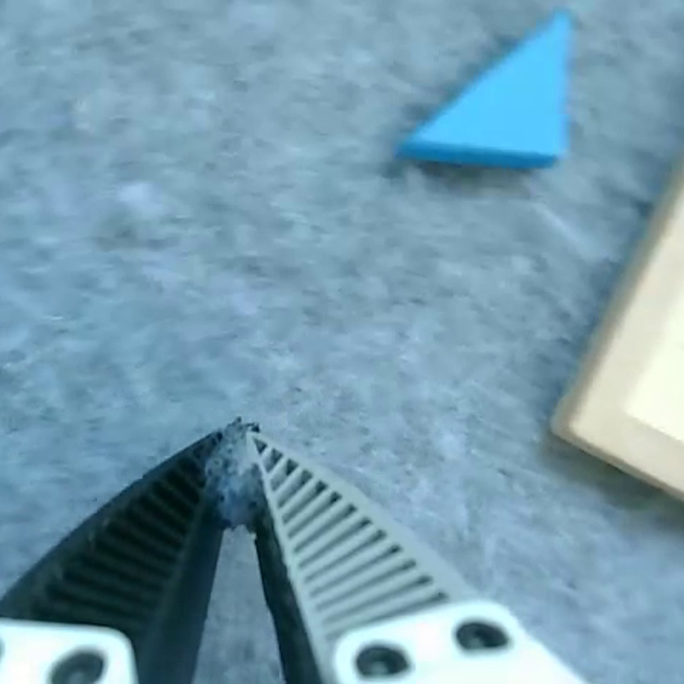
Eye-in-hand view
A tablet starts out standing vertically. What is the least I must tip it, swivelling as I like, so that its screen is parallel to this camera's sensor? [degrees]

79

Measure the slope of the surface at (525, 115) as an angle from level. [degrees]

2

